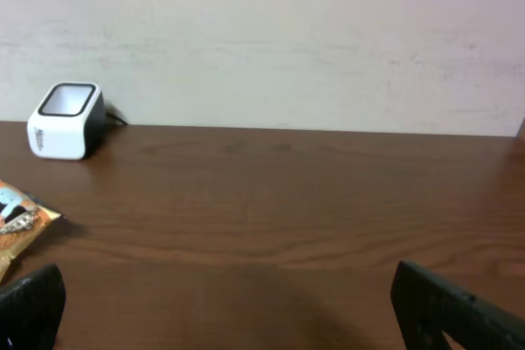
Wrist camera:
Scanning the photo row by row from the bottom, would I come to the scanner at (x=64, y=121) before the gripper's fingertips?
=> No.
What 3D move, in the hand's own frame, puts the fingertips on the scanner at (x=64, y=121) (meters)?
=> You'd move 0.232 m to the left, 0.047 m down and 0.380 m forward.
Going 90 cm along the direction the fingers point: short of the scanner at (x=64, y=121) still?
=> no
